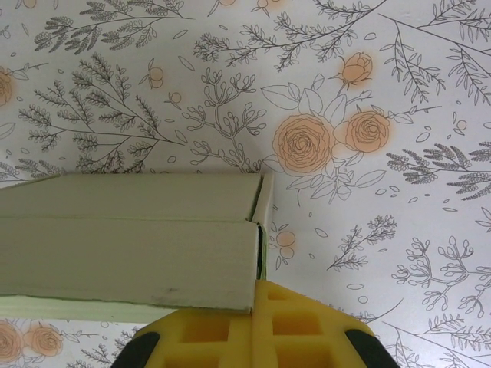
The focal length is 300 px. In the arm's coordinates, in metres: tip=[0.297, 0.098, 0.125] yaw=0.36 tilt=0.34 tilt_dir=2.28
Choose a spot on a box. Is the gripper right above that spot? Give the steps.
Box: at (121, 248)
Where the gripper would land: (268, 217)
Gap right in the image: about -0.045 m
Gap up in the image: about 0.014 m (as if seen from straight overhead; perspective puts the point's pixel below the landing spot)
Image right, in the arm's axes = (cos(yaw), sin(yaw)) = (cos(0.36), sin(0.36)) = (0.936, 0.352)
Image up, in the arm's axes = (-sin(yaw), cos(yaw)) = (-0.352, 0.936)
Move = gap right * image right + gap up * image up = -0.045 * (0.936, 0.352) + 0.014 * (-0.352, 0.936) = (-0.047, -0.003) m
Target = tip + move = (0.297, 0.098) + (-0.047, -0.003) = (0.250, 0.095) m
Distance to move = sqrt((-0.047)^2 + (-0.003)^2) = 0.047 m
Lined up (within 0.02 m)? 0.047 >= 0.02, so no
